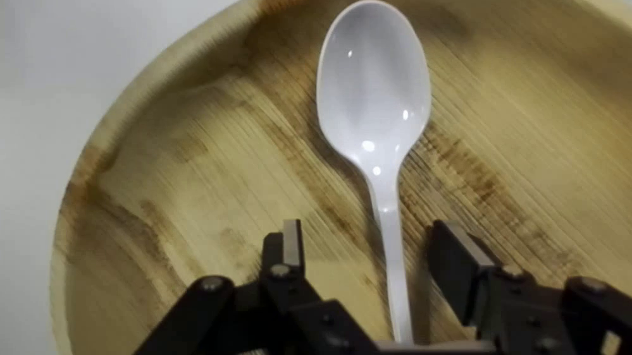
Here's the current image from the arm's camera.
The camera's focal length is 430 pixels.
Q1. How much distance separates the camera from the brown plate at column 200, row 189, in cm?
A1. 16.3

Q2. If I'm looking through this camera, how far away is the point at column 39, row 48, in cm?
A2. 15.9

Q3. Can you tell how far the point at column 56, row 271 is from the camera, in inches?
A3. 5.8

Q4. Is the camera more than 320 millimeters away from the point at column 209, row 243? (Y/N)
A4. N

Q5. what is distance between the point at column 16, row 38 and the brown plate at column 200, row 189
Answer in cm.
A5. 9.0

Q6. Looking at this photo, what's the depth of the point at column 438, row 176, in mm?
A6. 165

